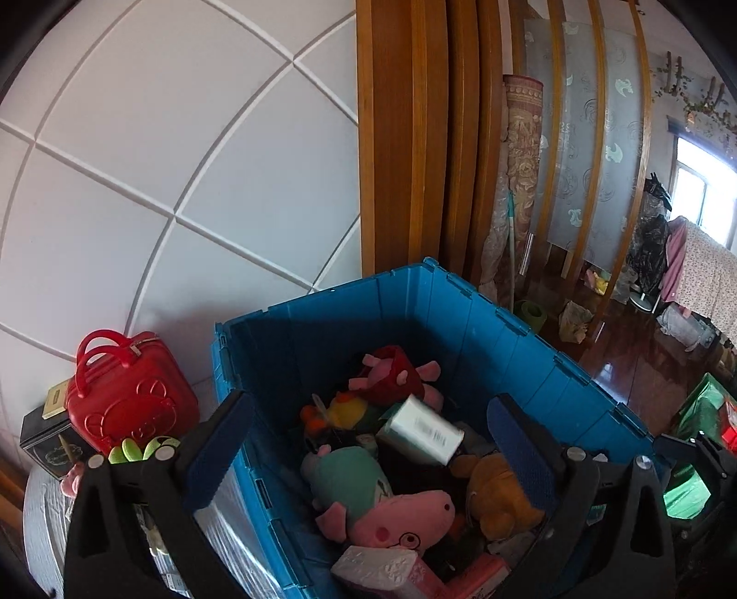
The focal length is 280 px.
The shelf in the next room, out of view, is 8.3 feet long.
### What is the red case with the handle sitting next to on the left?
The red case is next to a small dark box with a yellowish box on top.

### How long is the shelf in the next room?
8.3 feet

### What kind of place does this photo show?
It shows an indoor room with a white panelled wall, wooden slats and a shiny dark reddish floor.

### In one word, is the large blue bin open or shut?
Open

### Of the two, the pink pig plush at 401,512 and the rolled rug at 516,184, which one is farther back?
the rolled rug

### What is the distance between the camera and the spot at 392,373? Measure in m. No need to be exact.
0.46 meters

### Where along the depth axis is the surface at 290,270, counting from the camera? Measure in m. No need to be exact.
0.70 meters

